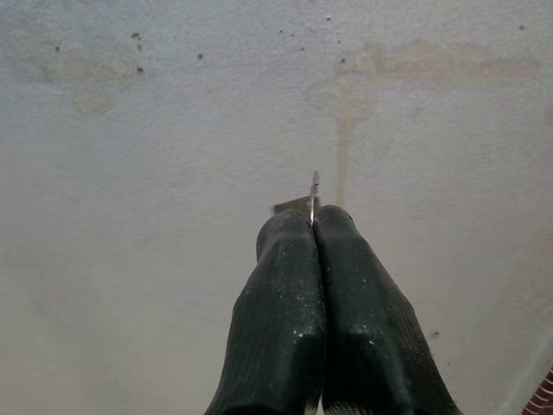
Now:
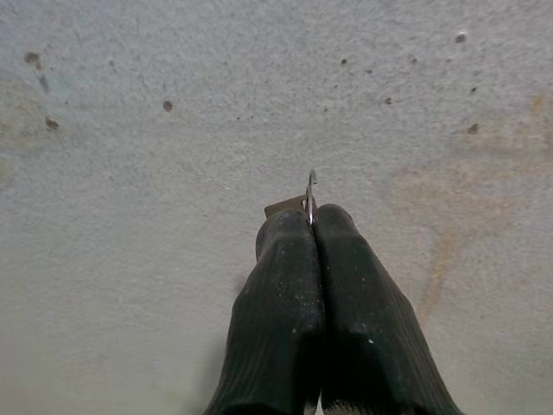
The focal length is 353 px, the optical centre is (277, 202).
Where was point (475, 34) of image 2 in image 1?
[334, 17]
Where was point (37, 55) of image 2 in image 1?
[138, 34]
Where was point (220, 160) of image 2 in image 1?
[226, 85]
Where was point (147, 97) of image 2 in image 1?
[190, 52]
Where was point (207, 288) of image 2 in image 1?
[218, 170]
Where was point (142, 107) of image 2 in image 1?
[187, 58]
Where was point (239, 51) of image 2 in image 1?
[234, 28]
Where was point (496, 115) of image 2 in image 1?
[351, 53]
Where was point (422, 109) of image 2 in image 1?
[318, 52]
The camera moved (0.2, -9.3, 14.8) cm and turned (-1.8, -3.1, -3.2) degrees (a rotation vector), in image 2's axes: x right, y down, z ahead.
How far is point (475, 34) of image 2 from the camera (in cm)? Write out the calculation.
Match in image 1: (334, 17)
Lens distortion: small
With the camera's turn undone = (334, 17) rotated by (1.8, 3.1, 3.2) degrees = (366, 5)
Parallax in x = 366 - 475 = -109 px
Pixels from centre = 366 - 277 = 89 px
Depth = (focal length * move right - pixels from centre * move ahead) / parallax = (353 * 0.2 - 89 * 14.8) / (-109) = (70.6 - 1317.2) / (-109) = -1246.6 / (-109) = 11.4 cm
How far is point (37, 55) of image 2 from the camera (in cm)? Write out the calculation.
Match in image 1: (138, 34)
Lens distortion: small
With the camera's turn undone = (138, 34) rotated by (1.8, 3.1, 3.2) degrees = (167, 17)
Parallax in x = 167 - 37 = 130 px
Pixels from centre = 167 - 277 = -110 px
Depth = (focal length * move right - pixels from centre * move ahead) / parallax = (353 * 0.2 - (-110) * 14.8) / 130 = (70.6 - (-1628)) / 130 = 1698.6 / 130 = 13.1 cm
